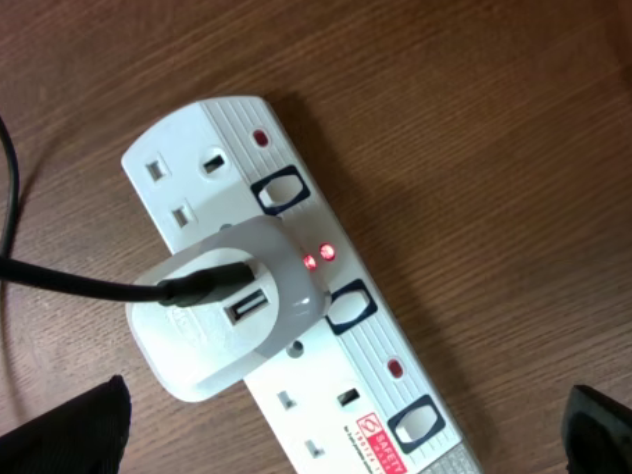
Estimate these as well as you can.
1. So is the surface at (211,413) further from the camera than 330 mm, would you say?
no
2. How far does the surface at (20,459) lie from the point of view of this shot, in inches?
~2.6 in
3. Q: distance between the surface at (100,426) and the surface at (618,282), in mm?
~193 mm
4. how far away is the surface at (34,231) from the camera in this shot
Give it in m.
~0.231 m
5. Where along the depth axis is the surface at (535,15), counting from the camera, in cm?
~18.5 cm
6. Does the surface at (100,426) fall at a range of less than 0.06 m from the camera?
no
